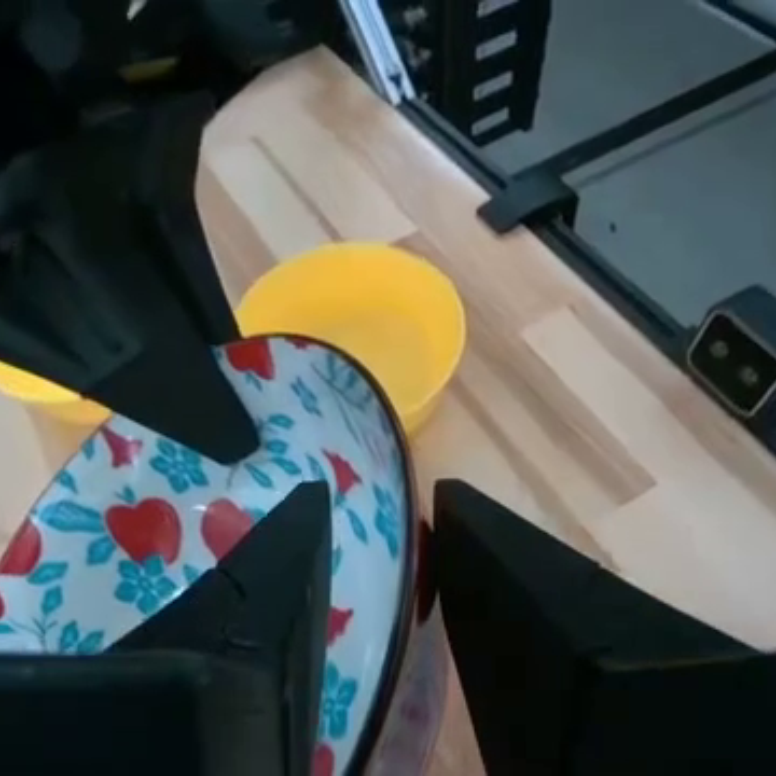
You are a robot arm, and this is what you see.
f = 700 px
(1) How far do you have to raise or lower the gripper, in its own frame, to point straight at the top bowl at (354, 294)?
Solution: 2.7 centimetres down
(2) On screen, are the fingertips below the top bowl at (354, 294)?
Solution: yes
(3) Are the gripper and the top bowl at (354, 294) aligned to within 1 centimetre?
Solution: no
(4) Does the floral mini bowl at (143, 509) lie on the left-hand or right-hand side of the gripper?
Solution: left
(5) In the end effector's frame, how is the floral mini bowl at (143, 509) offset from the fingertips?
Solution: 5.4 centimetres to the left, 2.9 centimetres down, 5.3 centimetres forward
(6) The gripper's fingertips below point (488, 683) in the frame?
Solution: no
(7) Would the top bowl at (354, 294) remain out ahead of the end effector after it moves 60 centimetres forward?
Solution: no
